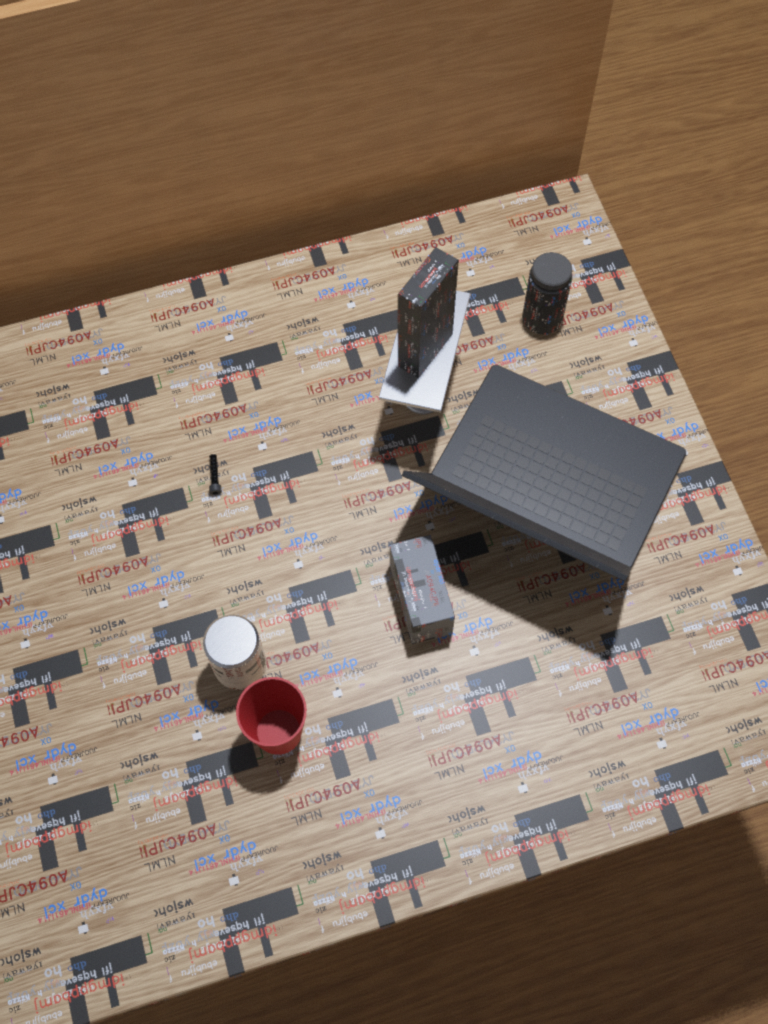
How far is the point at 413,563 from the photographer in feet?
5.591

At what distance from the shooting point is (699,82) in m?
3.028

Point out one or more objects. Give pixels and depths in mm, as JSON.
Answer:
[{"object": "can", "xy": [235, 651], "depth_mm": 1620}, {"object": "jar", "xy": [547, 293], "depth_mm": 1828}]

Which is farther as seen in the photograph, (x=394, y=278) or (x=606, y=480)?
(x=394, y=278)

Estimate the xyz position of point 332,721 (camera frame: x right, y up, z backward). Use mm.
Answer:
(-70, -285, -1694)

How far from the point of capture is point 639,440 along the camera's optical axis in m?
1.849

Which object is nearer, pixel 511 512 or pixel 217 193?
pixel 511 512

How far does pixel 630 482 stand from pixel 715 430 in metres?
0.905

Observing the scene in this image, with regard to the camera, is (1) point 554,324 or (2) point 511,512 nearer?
(2) point 511,512

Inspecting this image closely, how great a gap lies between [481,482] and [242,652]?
0.446 metres

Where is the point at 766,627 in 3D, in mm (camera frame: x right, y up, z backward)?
(536, -162, -1743)

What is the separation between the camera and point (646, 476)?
1825mm

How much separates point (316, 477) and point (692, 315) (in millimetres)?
1270

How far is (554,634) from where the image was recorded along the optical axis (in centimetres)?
174.1

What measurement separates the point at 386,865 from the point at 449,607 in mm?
347

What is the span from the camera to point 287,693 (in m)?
1.637

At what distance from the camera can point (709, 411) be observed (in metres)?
2.665

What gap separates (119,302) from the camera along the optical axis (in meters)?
1.967
